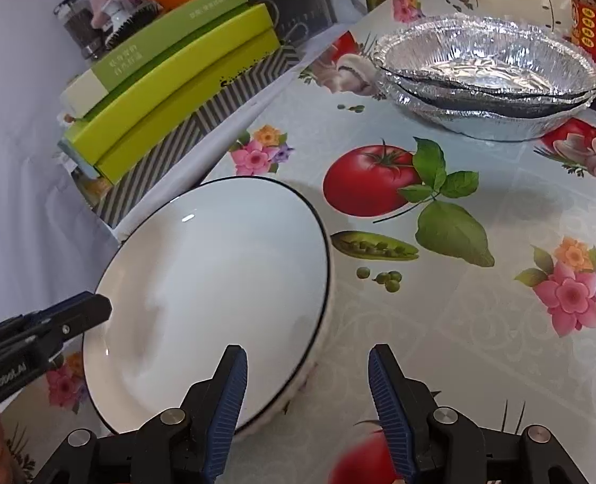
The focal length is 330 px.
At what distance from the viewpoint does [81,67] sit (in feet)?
2.197

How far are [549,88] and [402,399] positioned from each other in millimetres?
278

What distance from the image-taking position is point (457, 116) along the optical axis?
0.173m

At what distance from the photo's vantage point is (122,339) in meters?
0.199

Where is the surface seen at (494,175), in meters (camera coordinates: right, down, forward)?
(0.123, -0.044, 0.176)

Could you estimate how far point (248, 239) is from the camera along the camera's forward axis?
0.210m

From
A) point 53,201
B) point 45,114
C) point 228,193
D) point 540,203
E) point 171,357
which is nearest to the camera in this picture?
point 540,203

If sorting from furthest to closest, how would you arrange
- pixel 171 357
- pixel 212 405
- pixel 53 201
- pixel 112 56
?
pixel 53 201
pixel 112 56
pixel 171 357
pixel 212 405

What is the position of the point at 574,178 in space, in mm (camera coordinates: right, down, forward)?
(176, -45, 150)

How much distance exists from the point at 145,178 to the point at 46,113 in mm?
709

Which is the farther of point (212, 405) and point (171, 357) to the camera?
point (171, 357)

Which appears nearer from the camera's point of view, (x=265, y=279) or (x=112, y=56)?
(x=265, y=279)

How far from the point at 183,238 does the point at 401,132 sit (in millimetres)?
179

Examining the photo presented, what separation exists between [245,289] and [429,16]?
1.233ft

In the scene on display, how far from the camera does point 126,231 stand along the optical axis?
0.306m

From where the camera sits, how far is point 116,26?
54.4cm

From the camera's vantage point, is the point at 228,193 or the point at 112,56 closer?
the point at 228,193

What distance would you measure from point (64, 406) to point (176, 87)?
1.062 ft

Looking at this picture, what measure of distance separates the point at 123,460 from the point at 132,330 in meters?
0.162

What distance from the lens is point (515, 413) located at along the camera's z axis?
10.1 cm

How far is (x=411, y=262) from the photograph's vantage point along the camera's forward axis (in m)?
0.164

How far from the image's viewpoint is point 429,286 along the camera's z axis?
15.2 cm

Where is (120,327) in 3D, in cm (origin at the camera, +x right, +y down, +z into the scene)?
(-12.8, 5.9, 20.3)
